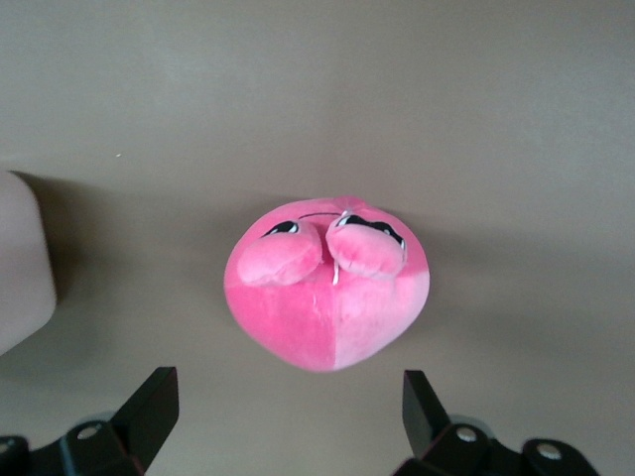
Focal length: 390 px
[request] Suppose the image is cut down the middle and the two halves trade places. Would the part of the box at <20, 267> then sit in the right-hand half?
A. no
B. yes
[reply] B.
[request] Would panning the wrist camera slightly right bring the box at <20, 267> nearer the image centre?
A. no
B. yes
[reply] A.
